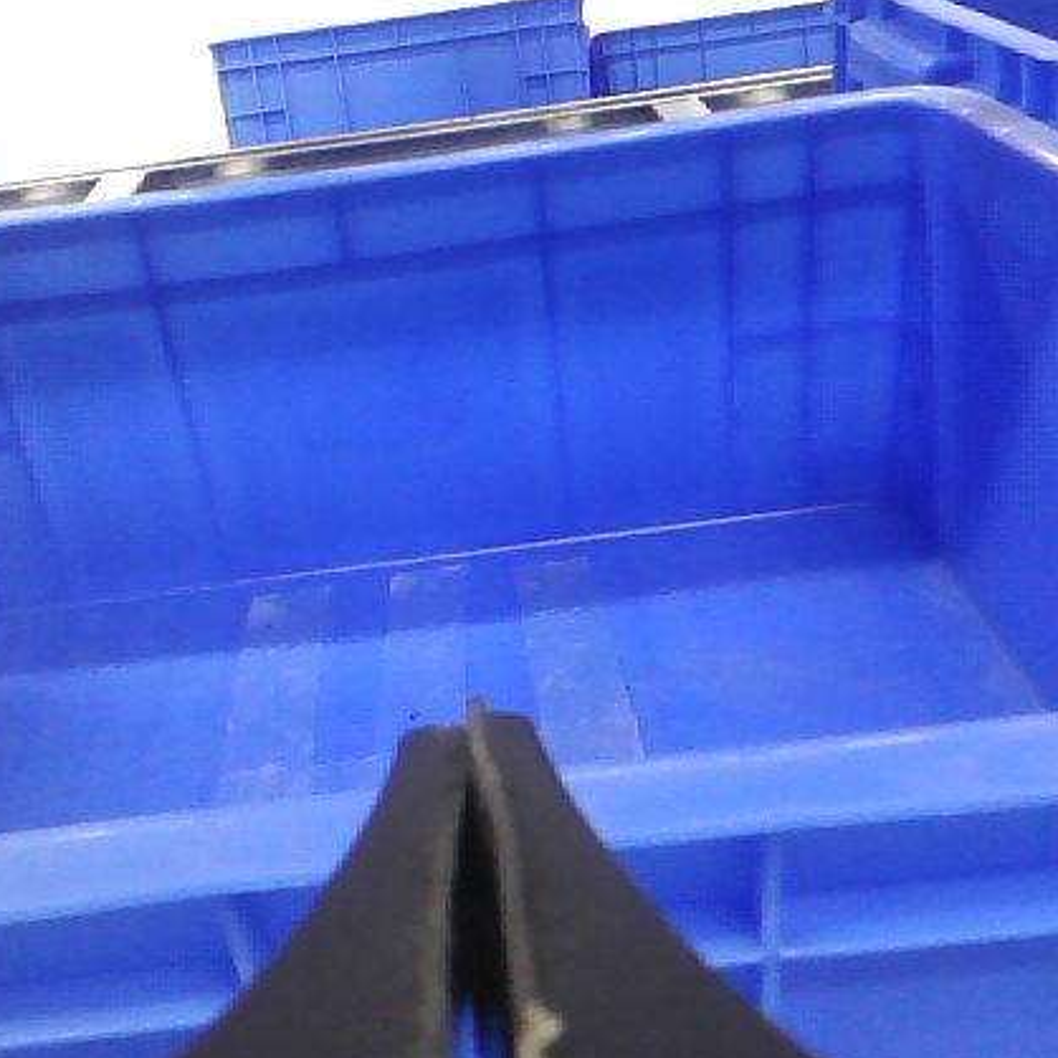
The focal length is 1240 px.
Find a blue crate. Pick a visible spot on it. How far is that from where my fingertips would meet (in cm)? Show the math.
Where the fingertips would meet: at (469, 814), depth ≈ 11.7 cm
Blue crate: at (512, 54), depth ≈ 132.9 cm
Ahead = object depth − fingertip depth = 132.9 − 11.7 = 121.2 cm
Right of the fingertips ≈ 5.3 cm
Down from the fingertips ≈ -48.4 cm
Straight-line distance = √(ahead² + right² + down²) = √(121.2² + 5.3² + (-48.4)²) = 130.6 cm
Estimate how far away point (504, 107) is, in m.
1.34
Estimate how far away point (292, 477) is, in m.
0.47
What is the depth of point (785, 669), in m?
0.41
